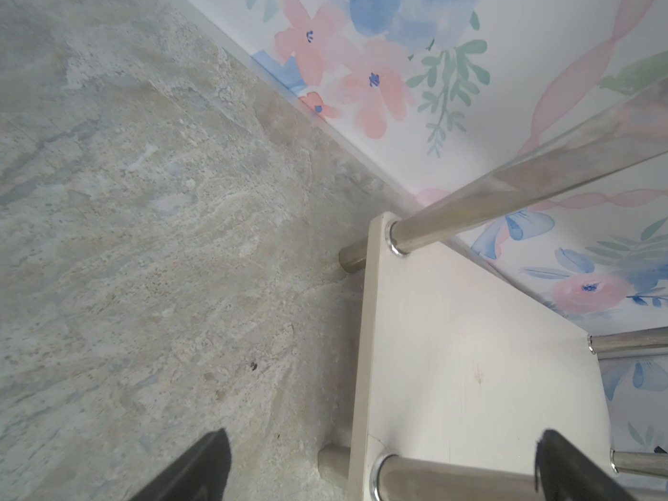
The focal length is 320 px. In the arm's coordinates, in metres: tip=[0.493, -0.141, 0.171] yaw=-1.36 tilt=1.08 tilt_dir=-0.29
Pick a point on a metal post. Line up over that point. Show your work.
Metal post: at (655, 123)
Where the gripper would land: (210, 435)
Offset right in the image ≈ 0.090 m
Offset up in the image ≈ 0.118 m
Image right, in the arm's axes = (cos(yaw), sin(yaw)) = (cos(-1.36), sin(-1.36)) = (0.209, -0.978)
Image up, in the arm's axes = (-sin(yaw), cos(yaw)) = (0.978, 0.209)
Move = offset right × image right + offset up × image up = 0.090 × (0.209, -0.978) + 0.118 × (0.978, 0.209) = (0.134, -0.063) m
New position = tip + move = (0.493, -0.141) + (0.134, -0.063) = (0.627, -0.204) m
Distance to move = √(0.134² + (-0.063)²) = 0.148 m
Lined up already (within 0.02 m)? 0.148 ≥ 0.02, so no
